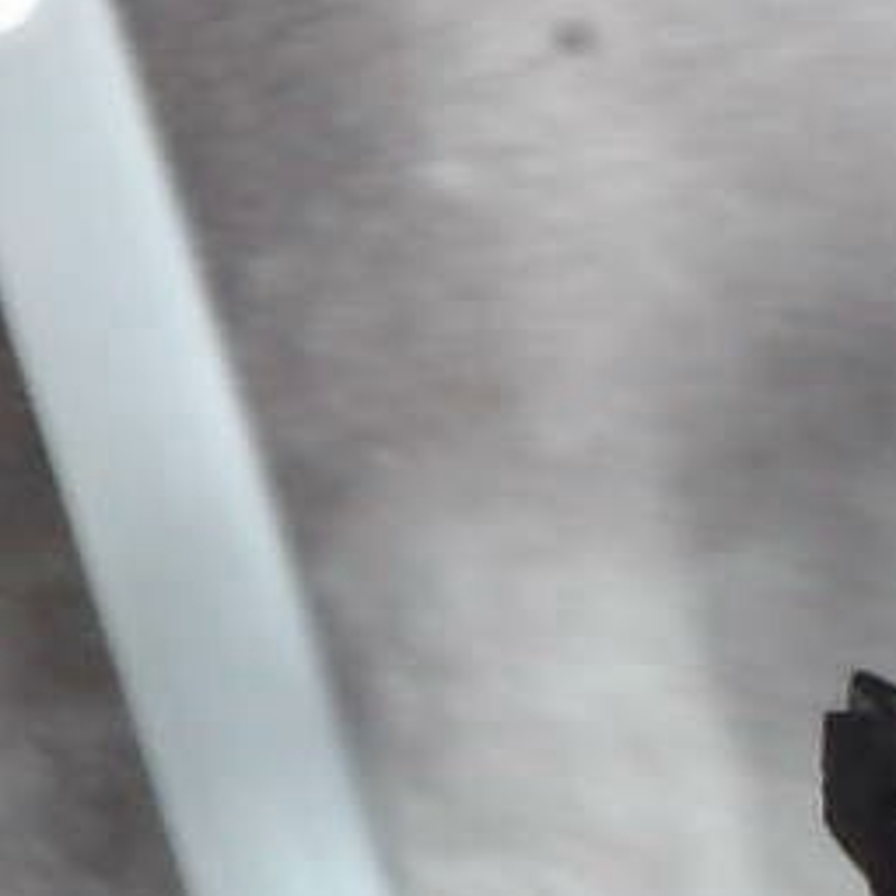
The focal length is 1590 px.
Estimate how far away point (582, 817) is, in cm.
16.6
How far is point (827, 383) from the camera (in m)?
0.172
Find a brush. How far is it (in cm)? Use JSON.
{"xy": [103, 418], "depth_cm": 15.5}
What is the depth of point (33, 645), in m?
0.165
